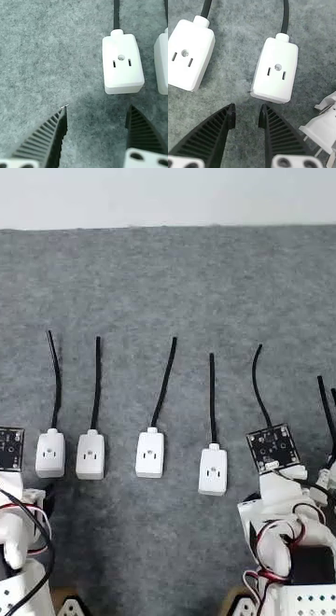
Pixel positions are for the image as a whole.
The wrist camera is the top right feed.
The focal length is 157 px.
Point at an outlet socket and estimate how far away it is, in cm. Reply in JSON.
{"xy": [275, 70], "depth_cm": 12.4}
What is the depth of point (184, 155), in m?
0.078
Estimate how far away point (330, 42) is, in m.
0.158
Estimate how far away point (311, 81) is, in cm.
15.0
